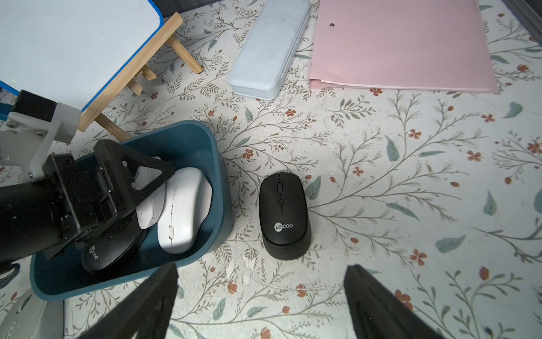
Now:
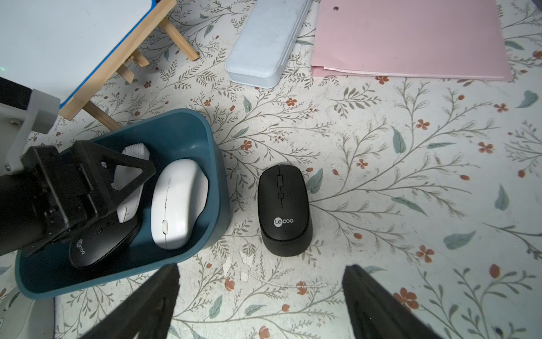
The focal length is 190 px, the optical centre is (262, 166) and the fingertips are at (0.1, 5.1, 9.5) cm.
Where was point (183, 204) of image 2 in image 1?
[189, 211]
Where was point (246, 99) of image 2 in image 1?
[248, 110]
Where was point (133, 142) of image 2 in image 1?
[141, 151]
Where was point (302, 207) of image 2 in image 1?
[301, 212]
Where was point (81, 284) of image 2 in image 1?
[90, 287]
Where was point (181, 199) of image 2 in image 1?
[186, 205]
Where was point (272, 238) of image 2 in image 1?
[273, 243]
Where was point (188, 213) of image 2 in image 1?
[193, 218]
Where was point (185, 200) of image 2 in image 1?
[190, 206]
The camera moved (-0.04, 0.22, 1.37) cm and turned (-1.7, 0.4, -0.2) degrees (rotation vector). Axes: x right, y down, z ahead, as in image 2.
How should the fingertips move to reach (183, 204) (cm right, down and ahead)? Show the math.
Same point in image 1: (189, 211)
Lens distortion: small
With the camera's turn undone = (189, 211) rotated by (1.7, -0.4, 0.2) degrees = (188, 205)
Parallax in x = 188 - 183 = 5 px, too small to triangulate
Depth by eye ~ 23.1 cm
Right of the camera ~ -9.6 cm
Down from the camera ~ 4.4 cm
Offset = (right, down, depth) - fingertips = (-9.6, 4.4, 23.1) - (0.1, 5.1, 9.5) = (-9.7, -0.7, 13.6) cm
Would the fingertips close on that exact spot? no
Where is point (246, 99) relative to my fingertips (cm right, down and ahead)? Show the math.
Same point in image 1: (248, 110)
Lens distortion: small
With the camera's turn undone = (248, 110) rotated by (1.7, -0.4, 0.2) degrees = (247, 104)
Parallax in y = 104 - 99 = 5 px, too small to triangulate
Depth by eye ~ 30.7 cm
Right of the camera ~ -2.5 cm
Down from the camera ~ -10.0 cm
Offset = (right, down, depth) - fingertips = (-2.5, -10.0, 30.7) - (0.1, 5.1, 9.5) = (-2.6, -15.1, 21.2) cm
Would the fingertips close on that exact spot? no
